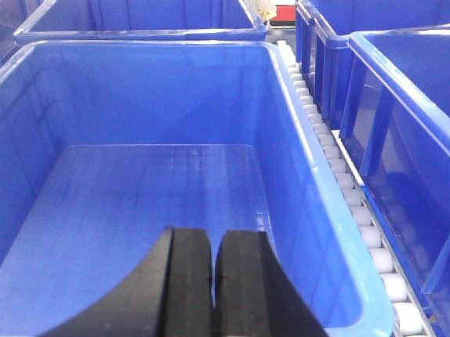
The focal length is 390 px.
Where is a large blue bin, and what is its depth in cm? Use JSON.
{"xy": [154, 19], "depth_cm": 97.0}
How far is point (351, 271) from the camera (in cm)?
21.1
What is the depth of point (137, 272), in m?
0.095
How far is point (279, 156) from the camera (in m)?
0.402
